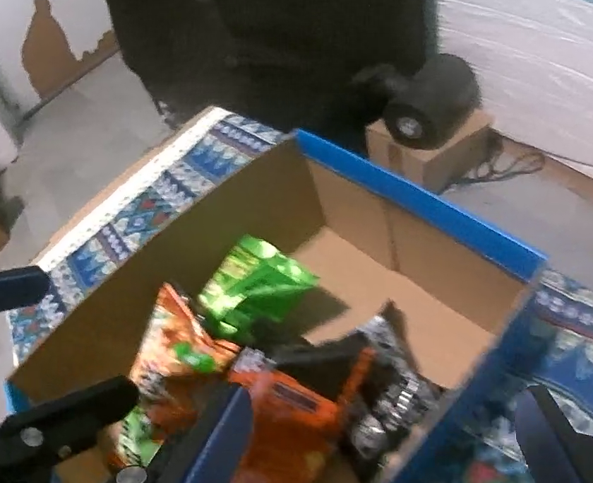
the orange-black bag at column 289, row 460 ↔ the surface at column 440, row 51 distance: 0.93 m.
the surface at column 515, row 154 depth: 0.90 m.
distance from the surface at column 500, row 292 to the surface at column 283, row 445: 0.17 m.
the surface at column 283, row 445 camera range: 0.23 m.
